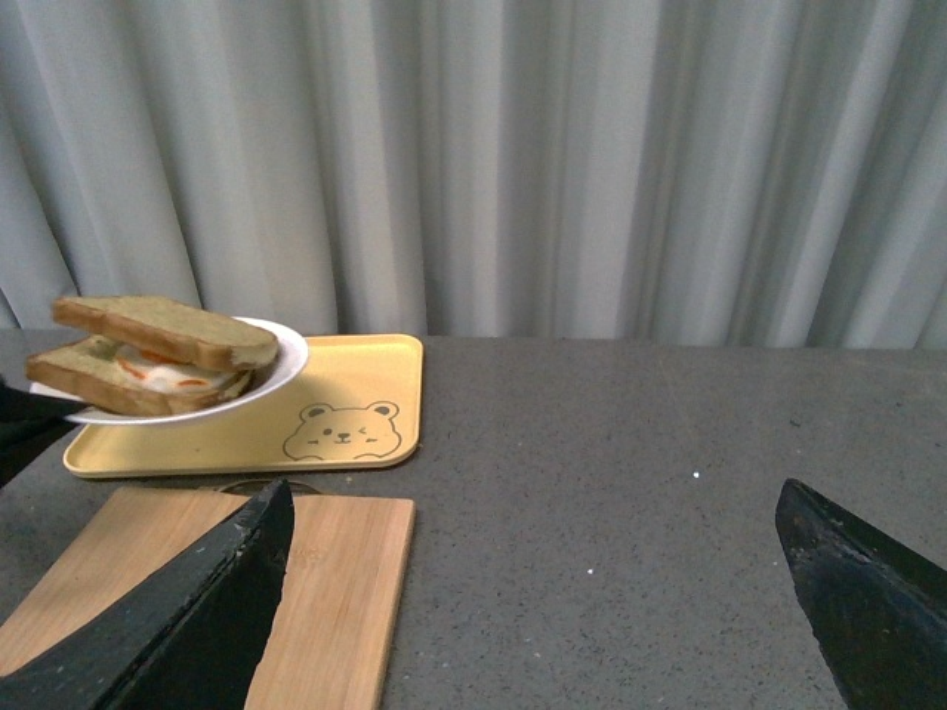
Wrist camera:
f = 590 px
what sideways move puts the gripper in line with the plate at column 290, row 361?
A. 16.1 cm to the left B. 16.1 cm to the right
A
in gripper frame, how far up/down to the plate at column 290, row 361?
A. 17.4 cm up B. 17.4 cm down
B
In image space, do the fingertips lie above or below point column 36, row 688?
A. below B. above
B
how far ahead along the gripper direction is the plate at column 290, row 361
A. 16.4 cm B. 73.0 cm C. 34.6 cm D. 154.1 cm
C
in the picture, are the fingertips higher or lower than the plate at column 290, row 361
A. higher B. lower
B
